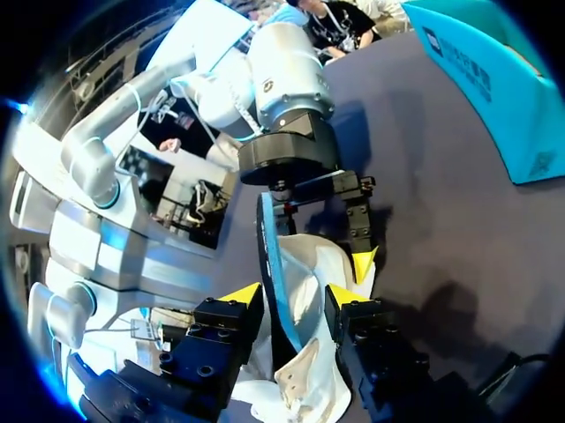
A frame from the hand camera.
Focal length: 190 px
> What distance is the spot at pixel (438, 282) from the camera at, in cm?
13.7 cm
> Let me know the depth of the spot at pixel (417, 248). I need it in cm.
16.7 cm
> What's the range from the camera to the spot at pixel (181, 145), in cm?
106.3 cm
> Find which of the spot at pixel (433, 268) and the spot at pixel (403, 250) lies farther from the camera.
the spot at pixel (403, 250)
> Give me the direct distance from the spot at pixel (214, 309) to the spot at pixel (438, 282). I need it in cm.
19.4 cm
> Next: the spot at pixel (421, 231) or the spot at pixel (214, 309), which is closer to the camera?
the spot at pixel (214, 309)
